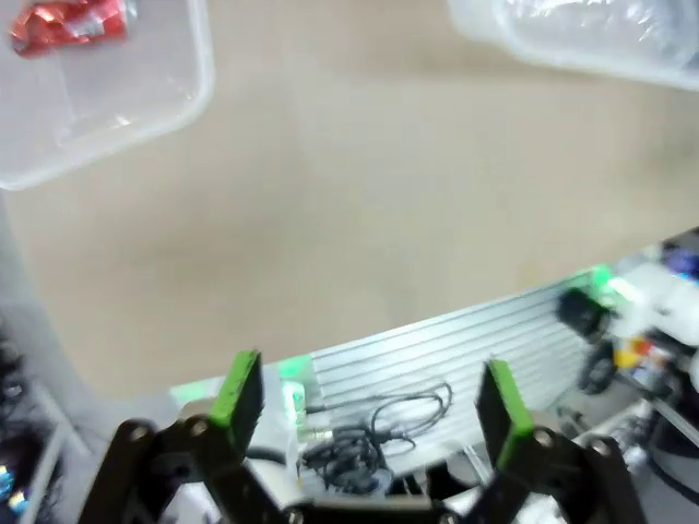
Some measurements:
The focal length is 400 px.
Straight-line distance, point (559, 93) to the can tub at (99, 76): 20 inches.
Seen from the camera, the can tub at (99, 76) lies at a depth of 12 inches.
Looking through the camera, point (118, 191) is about 14 inches away.
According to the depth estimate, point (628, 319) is 27 inches from the camera.
